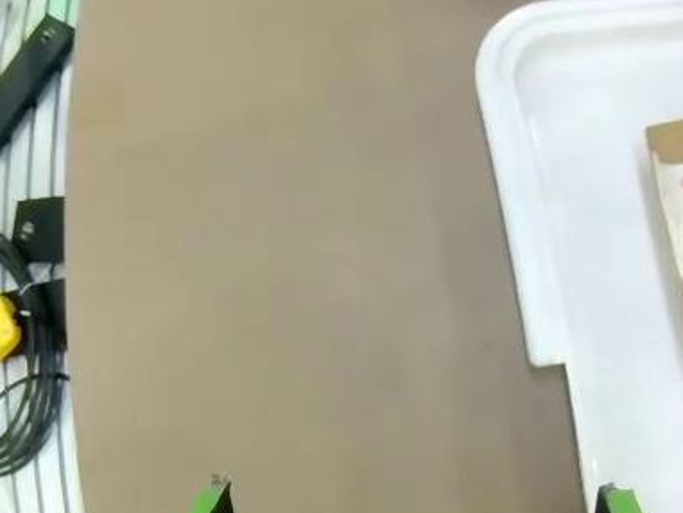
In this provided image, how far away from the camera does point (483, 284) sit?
30.8cm

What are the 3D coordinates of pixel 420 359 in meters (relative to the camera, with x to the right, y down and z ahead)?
(0.038, 0.049, 0.306)

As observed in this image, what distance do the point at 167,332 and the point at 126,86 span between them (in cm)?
16.1

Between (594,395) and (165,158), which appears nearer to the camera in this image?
(594,395)

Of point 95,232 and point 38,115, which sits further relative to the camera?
point 38,115

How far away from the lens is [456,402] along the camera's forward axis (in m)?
0.298

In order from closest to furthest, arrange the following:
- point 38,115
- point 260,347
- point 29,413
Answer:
point 260,347 → point 29,413 → point 38,115

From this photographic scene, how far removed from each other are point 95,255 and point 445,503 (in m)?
0.238

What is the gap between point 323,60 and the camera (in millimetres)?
358

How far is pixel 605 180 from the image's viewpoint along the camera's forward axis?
0.297 metres

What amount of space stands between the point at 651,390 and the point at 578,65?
6.52 inches

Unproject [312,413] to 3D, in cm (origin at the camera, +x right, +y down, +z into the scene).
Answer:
(-1.5, 7.6, 31.3)

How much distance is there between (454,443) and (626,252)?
4.83 inches

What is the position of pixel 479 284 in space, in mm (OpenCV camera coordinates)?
(66, 13, 308)

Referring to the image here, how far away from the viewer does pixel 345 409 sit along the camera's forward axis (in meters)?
0.309

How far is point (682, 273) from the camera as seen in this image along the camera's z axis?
0.266 meters

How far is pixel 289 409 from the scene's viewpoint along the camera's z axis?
0.316m

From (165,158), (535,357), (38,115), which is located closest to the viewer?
(535,357)

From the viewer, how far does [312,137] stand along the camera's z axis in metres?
0.348

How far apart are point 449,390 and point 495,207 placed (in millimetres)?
93

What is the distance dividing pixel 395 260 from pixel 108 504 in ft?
0.676

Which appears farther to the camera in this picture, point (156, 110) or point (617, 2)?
point (156, 110)

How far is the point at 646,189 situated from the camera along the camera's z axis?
0.958 ft
